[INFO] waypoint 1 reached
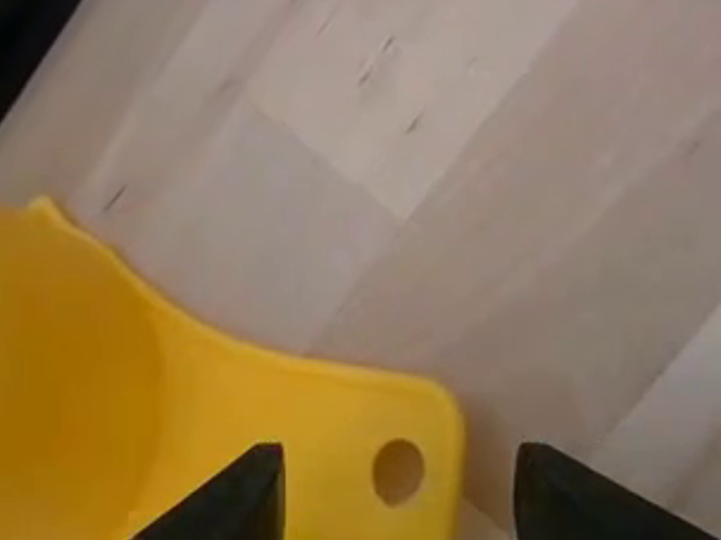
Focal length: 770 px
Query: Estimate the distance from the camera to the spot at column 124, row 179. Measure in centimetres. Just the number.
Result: 15.9
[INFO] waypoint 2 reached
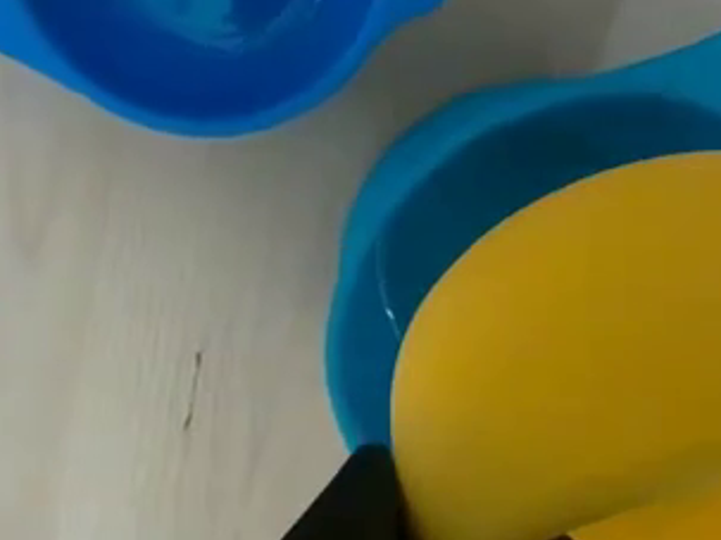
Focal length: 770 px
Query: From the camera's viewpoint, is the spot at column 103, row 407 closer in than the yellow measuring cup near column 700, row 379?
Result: no
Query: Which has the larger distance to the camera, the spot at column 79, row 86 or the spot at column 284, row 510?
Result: spot at column 284, row 510
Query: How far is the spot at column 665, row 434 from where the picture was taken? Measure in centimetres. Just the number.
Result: 6.9
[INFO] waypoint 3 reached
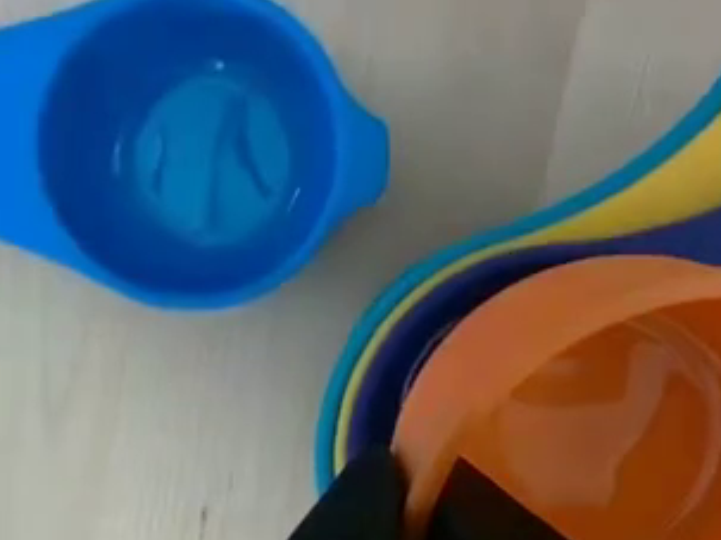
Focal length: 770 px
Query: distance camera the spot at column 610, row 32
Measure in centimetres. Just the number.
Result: 19.2
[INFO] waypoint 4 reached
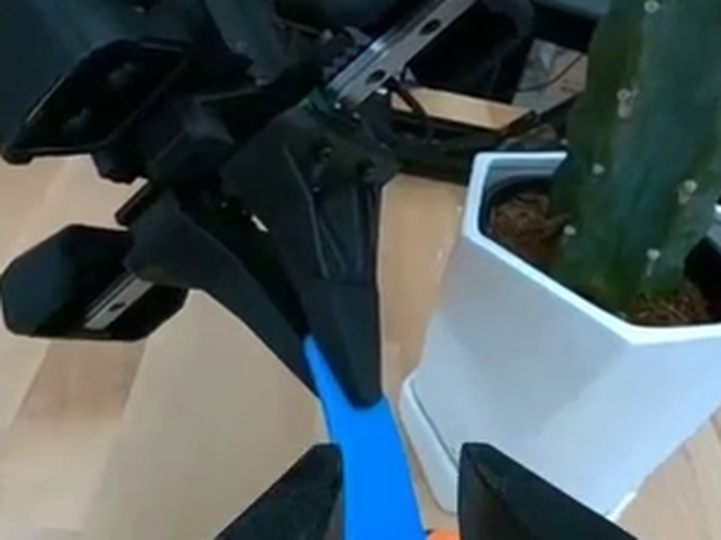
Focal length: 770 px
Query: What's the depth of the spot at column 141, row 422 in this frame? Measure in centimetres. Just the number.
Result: 36.2
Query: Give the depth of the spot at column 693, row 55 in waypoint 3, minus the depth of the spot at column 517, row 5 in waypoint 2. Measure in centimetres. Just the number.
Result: 3.3
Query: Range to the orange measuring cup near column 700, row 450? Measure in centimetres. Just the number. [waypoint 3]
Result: 13.0
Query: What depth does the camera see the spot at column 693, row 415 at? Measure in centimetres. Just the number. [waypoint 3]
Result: 12.9
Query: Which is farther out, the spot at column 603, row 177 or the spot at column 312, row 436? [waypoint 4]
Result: spot at column 312, row 436
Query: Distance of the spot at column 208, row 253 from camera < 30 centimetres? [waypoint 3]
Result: yes
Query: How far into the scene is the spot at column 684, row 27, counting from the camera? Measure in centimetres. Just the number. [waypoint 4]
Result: 26.3
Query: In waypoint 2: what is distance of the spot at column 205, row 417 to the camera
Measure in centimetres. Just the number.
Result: 18.3
